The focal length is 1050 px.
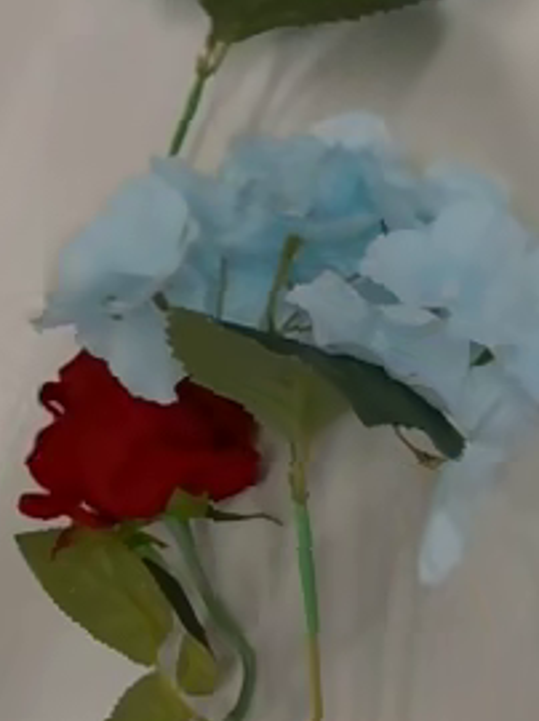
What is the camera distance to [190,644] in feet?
1.19

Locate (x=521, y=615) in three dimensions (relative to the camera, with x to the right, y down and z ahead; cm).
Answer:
(7.8, 7.8, 31.3)

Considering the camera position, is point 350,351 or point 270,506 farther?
point 270,506

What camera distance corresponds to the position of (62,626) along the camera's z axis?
0.45 m

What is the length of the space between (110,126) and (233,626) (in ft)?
0.73

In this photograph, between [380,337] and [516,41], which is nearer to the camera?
[380,337]

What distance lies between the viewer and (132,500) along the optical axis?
13.83 inches

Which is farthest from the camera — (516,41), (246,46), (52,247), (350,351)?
(52,247)

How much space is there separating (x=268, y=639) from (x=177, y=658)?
3.4cm

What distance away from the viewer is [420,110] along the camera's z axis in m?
0.36

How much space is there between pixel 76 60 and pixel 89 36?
0.48 inches

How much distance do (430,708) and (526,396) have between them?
0.11 meters

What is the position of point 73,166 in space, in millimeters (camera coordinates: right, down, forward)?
(-87, -85, 483)

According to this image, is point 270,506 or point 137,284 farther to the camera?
point 270,506

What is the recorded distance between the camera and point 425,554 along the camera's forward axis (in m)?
0.28

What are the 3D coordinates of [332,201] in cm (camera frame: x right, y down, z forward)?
(1.8, -4.4, 30.3)

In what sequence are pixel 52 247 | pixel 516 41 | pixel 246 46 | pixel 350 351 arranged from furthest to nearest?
pixel 52 247 > pixel 246 46 > pixel 516 41 > pixel 350 351

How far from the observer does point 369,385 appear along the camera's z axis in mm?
251

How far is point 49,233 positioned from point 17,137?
5.8cm

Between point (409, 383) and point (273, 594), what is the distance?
129 mm

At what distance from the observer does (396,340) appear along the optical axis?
278 millimetres

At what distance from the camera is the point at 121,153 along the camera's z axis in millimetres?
462

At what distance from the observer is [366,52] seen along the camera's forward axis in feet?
1.26
